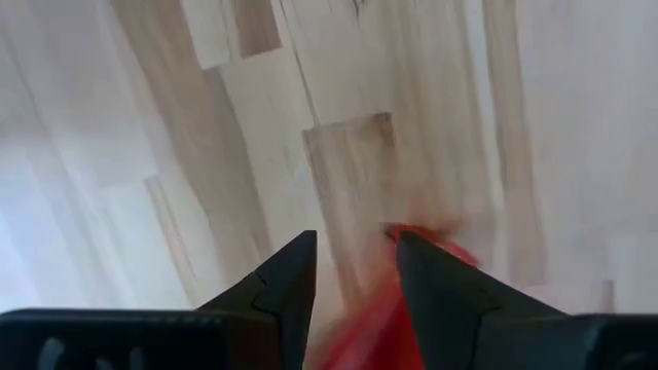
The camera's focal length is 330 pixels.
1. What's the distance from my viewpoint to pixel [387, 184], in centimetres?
About 16.6cm.
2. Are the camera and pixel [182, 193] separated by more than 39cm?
Nope.
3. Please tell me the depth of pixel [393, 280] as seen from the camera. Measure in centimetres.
About 17.9cm.
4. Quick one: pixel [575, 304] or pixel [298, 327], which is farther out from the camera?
Pixel [575, 304].
